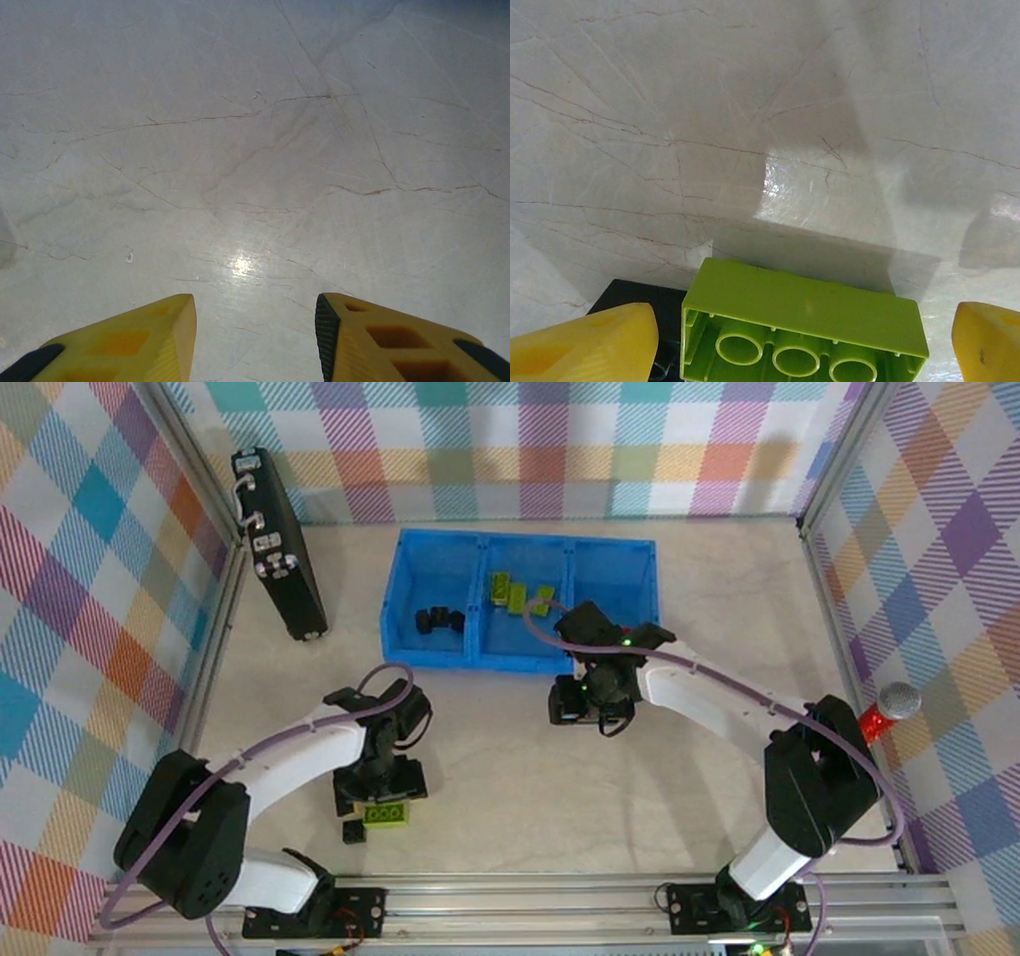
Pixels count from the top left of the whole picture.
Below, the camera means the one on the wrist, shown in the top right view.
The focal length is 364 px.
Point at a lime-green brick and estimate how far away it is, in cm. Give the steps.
Position in the image: (806, 336)
Opposite edges: (681, 313), (923, 365)
Span in pixels = √((923 - 681)² + (365 - 313)²) = 248 px
Physical span ≈ 6.3 cm
Distance = focal length · physical span / span in pixels = 364 · 6.3 / 248 = 9.2 cm
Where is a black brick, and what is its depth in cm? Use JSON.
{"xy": [668, 332], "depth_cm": 10.5}
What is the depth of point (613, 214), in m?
0.11
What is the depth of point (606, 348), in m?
0.07
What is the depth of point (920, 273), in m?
0.11
